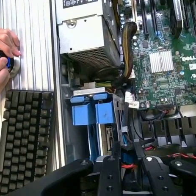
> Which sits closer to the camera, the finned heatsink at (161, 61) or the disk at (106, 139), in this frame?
The disk
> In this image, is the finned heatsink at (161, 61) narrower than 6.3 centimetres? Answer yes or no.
Yes
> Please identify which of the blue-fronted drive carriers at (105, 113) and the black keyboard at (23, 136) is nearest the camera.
The blue-fronted drive carriers
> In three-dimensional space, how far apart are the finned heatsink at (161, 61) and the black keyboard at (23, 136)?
35.1 centimetres
